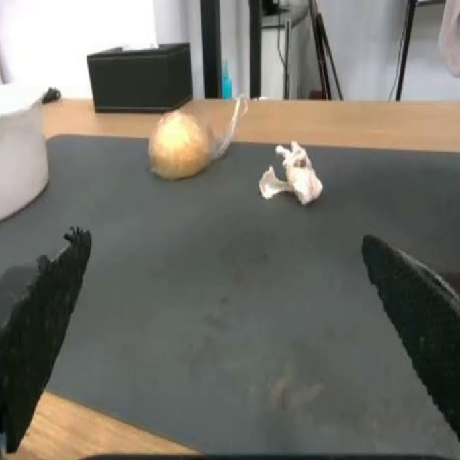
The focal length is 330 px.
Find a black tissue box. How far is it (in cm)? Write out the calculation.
Position in the image: (131, 81)
Opposite edges: (90, 83), (191, 76)
Apparent span = √((191 - 90)² + (83 - 76)²) = 101 px
Physical span ≈ 22.7 cm
Depth = focal length × physical span / apparent span = 330 × 22.7 / 101 = 74.2 cm
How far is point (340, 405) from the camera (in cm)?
18.8
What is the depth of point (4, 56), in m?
0.967
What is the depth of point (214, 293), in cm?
26.6
